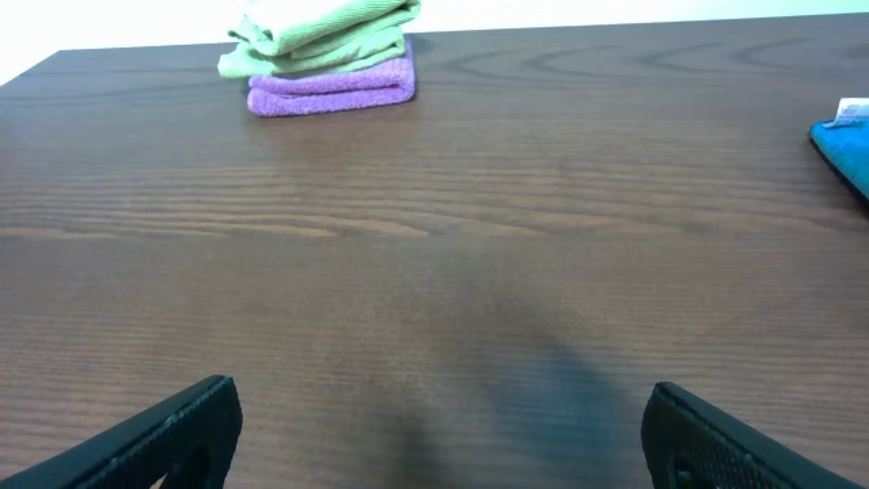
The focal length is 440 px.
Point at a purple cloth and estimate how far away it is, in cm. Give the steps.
Pixel: (378, 86)
Opposite edges: (248, 108), (413, 69)
Span in pixels = √((413 - 248)² + (108 - 69)²) = 170 px
Real span ≈ 15.5 cm
Depth = focal length · real span / span in pixels = 440 · 15.5 / 170 = 40.1 cm
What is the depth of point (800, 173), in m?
0.30
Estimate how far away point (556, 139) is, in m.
0.35
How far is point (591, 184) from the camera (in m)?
0.31
